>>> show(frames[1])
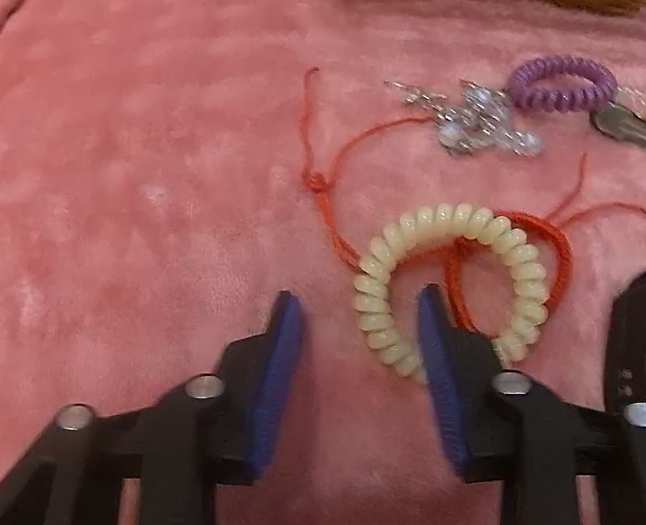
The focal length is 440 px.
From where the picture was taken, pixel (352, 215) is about 137 mm away.
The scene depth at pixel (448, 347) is 92 mm.
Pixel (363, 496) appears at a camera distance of 97 mm.
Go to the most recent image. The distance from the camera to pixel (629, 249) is 133 mm.
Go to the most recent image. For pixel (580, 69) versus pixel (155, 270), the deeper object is pixel (580, 69).
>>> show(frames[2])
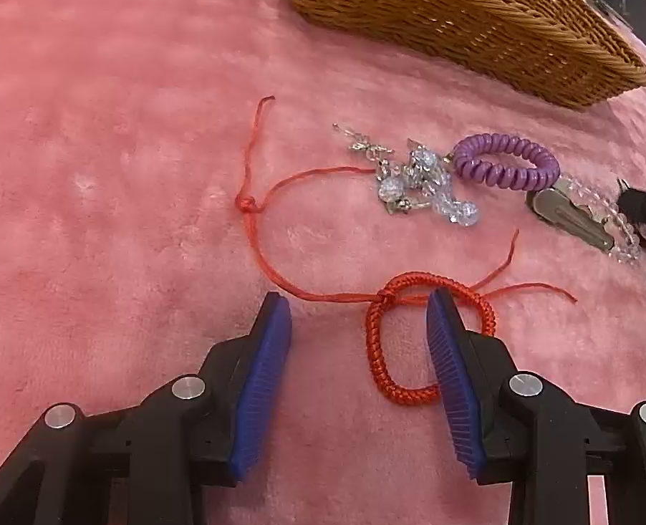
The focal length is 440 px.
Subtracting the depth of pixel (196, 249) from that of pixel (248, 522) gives -36 mm.
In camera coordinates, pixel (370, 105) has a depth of 193 mm.
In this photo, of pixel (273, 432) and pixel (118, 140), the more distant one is pixel (118, 140).
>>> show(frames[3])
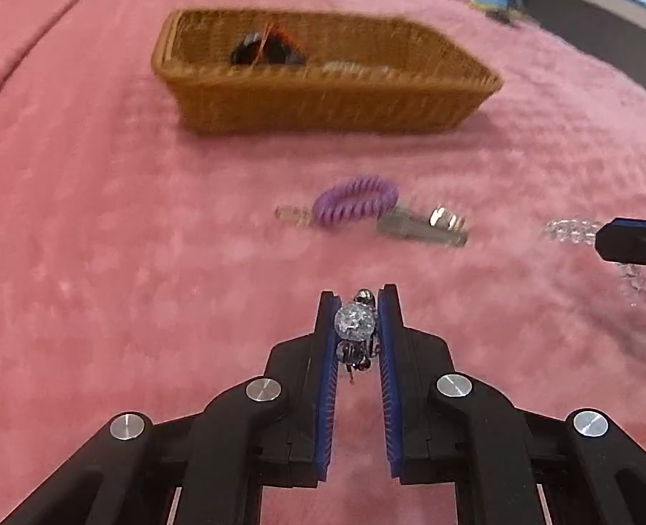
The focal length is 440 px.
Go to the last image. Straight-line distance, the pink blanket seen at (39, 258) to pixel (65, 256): 16 mm.
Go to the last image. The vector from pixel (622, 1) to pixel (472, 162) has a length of 1415 mm.
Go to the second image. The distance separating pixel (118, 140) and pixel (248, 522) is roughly 123 mm.
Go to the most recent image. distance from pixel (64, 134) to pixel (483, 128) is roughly 371 mm
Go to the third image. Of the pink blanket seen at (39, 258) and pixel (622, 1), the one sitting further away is pixel (622, 1).
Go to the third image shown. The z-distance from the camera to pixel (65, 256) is 211 mm.
